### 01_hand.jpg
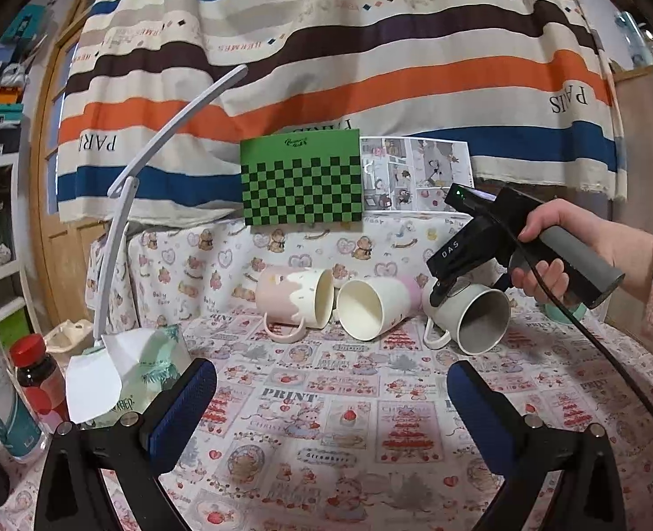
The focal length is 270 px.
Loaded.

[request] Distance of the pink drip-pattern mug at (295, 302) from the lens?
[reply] The camera sees the pink drip-pattern mug at (295, 302) at a depth of 34.0 cm.
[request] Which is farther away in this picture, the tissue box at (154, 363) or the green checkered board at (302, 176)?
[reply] Of the tissue box at (154, 363) and the green checkered board at (302, 176), the more distant from the viewpoint is the green checkered board.
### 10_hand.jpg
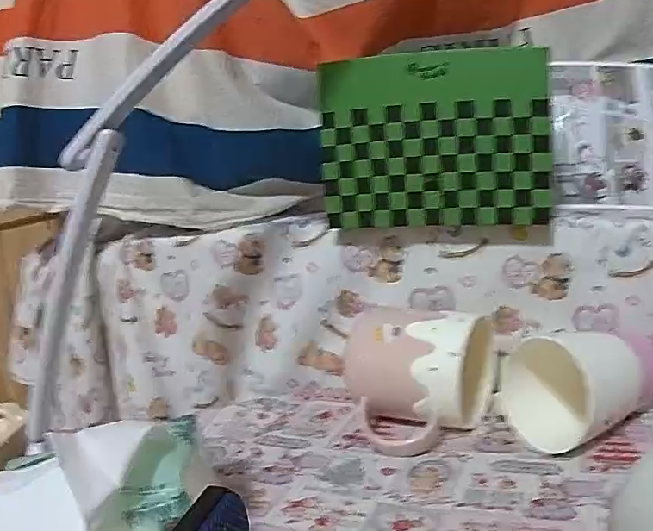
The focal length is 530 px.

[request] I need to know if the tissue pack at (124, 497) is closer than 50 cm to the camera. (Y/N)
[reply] Y
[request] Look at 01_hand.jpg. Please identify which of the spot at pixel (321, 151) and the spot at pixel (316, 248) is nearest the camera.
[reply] Comparing how far the spot at pixel (321, 151) and the spot at pixel (316, 248) are from the camera, the nearer is the spot at pixel (321, 151).
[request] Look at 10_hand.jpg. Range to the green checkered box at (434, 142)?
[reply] Seen from the camera, the green checkered box at (434, 142) lies at a depth of 37.0 cm.
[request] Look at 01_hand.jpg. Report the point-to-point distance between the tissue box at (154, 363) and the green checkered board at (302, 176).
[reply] The distance from the tissue box at (154, 363) to the green checkered board at (302, 176) is 29.2 cm.
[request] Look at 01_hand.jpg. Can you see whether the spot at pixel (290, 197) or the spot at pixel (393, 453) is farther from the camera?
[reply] Of the pair the spot at pixel (290, 197) and the spot at pixel (393, 453), the one farther out is the spot at pixel (290, 197).
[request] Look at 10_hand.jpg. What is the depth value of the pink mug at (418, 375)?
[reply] The distance from the camera to the pink mug at (418, 375) is 33.6 cm.
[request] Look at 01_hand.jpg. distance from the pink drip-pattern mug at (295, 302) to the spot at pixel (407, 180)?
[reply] The 3D distance between the pink drip-pattern mug at (295, 302) and the spot at pixel (407, 180) comes to 30.5 cm.
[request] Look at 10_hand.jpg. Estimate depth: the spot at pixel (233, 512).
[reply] Relative to the camera, the spot at pixel (233, 512) sits at a depth of 10.0 cm.
